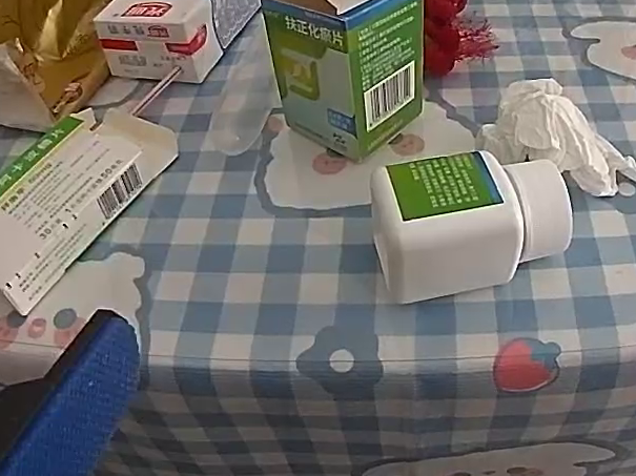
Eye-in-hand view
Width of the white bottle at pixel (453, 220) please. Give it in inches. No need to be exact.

approx. 2 inches

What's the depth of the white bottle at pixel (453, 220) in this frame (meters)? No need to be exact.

approx. 0.22 meters

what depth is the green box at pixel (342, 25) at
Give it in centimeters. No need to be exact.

approx. 25 centimeters

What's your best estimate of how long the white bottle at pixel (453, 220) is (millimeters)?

approx. 72 millimeters

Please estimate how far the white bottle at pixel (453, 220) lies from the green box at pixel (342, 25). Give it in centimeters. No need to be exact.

approx. 9 centimeters

